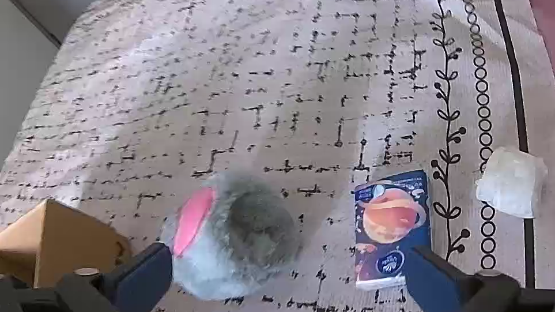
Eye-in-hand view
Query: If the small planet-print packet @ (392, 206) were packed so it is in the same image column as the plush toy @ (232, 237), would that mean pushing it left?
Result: yes
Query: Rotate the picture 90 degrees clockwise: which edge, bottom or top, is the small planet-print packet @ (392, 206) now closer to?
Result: bottom
